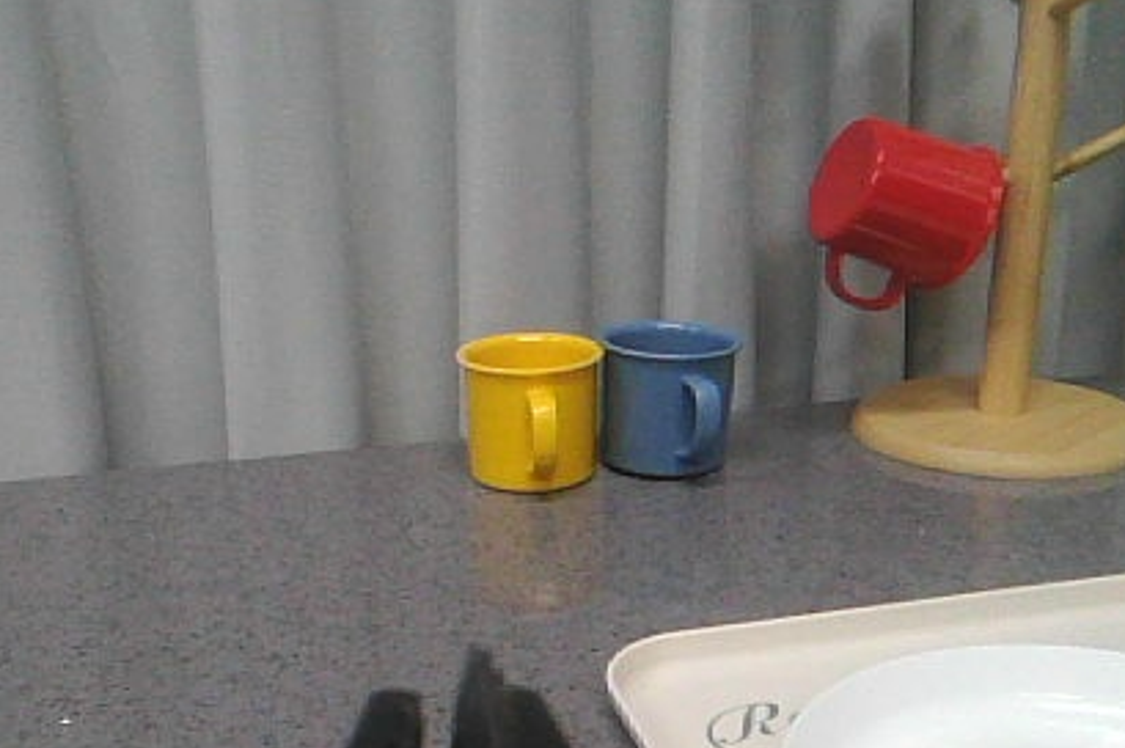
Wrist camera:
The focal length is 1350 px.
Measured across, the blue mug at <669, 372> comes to 7cm.
